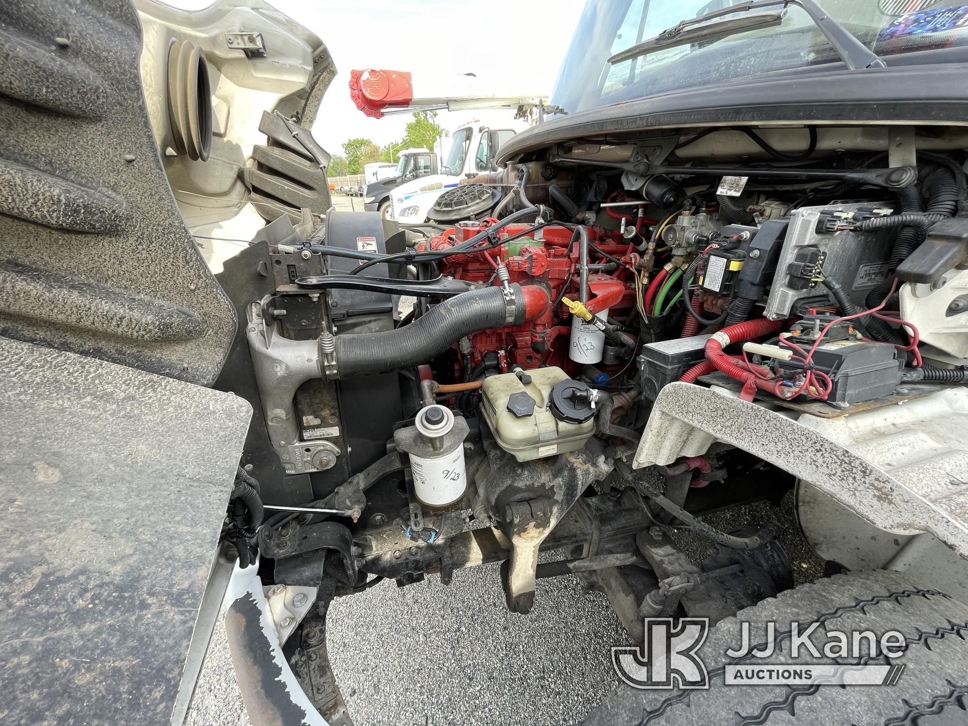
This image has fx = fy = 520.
(1) Does a 0.2 m opening suffice to grasp the black radiator hose located at (428, 332) across its width?
Solution: yes
(2) Does a 0.9 m opening suffice to grasp the red engine block across its width?
Solution: yes
(3) What's the range from the camera to the red engine block? Answer in a sentence.
Solution: It's about 1.64 m away.
(4) Okay, and how long is the white fuel filter located at (435, 455)? Tell me briefly.
Solution: Roughly 0.24 m at its longest.
